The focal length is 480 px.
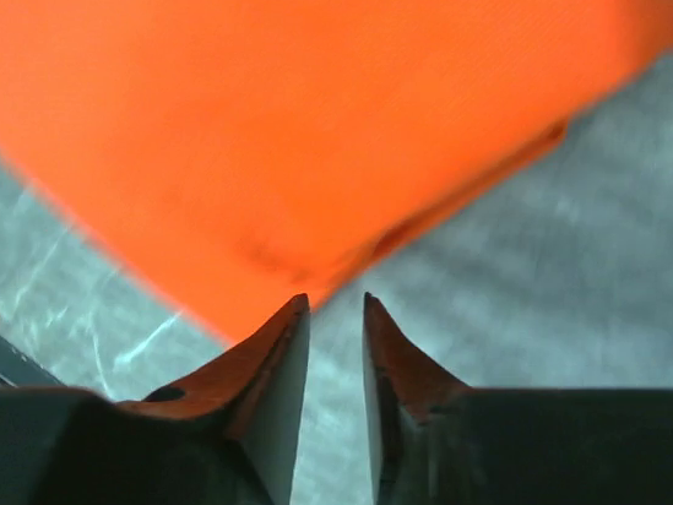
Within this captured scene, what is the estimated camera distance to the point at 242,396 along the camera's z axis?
7.6cm

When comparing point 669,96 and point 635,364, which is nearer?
point 669,96

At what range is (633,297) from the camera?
0.137 m

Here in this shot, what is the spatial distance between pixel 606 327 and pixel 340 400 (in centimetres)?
13.1

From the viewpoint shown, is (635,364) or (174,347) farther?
(174,347)

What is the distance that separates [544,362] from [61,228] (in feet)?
0.835

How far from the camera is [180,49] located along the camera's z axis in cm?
13.3

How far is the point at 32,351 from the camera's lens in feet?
1.352

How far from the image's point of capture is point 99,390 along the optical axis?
387 mm

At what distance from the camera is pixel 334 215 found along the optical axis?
0.462ft

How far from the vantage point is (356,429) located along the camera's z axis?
9.64 inches

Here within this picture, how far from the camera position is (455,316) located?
173 mm

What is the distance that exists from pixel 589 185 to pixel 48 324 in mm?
371

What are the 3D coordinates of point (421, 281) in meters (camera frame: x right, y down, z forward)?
(0.030, 0.010, 0.171)

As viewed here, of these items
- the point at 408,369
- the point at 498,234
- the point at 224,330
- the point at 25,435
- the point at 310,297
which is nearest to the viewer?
the point at 25,435

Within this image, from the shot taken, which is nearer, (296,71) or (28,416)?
(28,416)

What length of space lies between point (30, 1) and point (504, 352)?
0.190m

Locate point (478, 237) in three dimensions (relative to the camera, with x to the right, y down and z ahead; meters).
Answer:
(0.045, -0.005, 0.150)

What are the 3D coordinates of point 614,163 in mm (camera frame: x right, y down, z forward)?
(71, -23, 120)

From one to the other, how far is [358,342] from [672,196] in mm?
128

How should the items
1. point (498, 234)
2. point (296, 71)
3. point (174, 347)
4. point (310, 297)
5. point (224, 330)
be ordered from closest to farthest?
point (296, 71) < point (498, 234) < point (310, 297) < point (224, 330) < point (174, 347)

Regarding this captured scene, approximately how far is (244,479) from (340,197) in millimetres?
83

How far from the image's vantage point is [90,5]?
0.137 metres
